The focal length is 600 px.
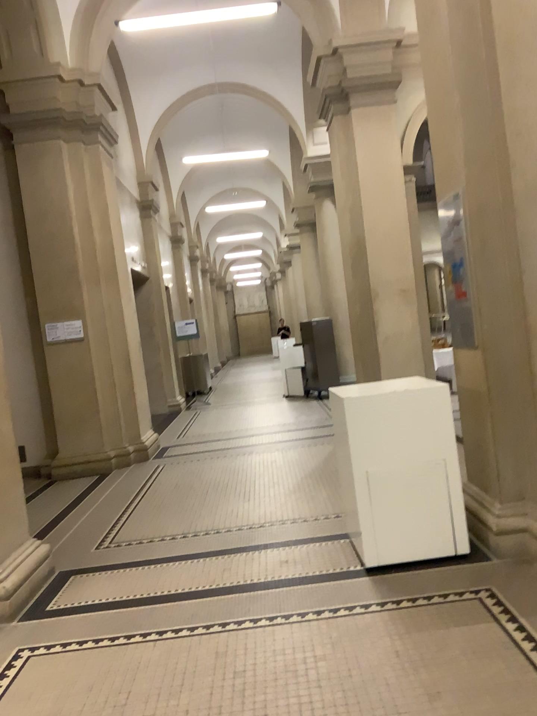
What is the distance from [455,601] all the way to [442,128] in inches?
102

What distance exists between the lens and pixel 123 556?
13.2 feet

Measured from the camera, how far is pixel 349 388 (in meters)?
3.46

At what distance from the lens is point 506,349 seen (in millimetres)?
3311

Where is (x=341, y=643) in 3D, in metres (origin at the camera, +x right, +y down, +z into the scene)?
(0.32, 1.27, 2.64)

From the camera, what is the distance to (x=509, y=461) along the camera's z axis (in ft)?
11.0

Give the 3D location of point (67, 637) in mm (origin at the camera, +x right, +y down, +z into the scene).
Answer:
(-1016, 1414, 2988)

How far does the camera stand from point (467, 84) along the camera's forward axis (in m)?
3.29

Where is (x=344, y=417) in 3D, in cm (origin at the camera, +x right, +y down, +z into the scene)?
(43, 35, 341)

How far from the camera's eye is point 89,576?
3.76m

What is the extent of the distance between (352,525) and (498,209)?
2.10 m

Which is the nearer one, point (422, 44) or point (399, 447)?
point (399, 447)

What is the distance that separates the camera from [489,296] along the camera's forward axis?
3.36 meters

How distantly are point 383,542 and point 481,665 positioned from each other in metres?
1.04

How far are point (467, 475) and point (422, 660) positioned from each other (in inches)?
58.2

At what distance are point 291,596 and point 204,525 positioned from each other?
141 cm

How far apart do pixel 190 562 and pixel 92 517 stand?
1462 millimetres

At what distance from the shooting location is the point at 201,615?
3.06 metres

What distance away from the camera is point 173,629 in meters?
2.95
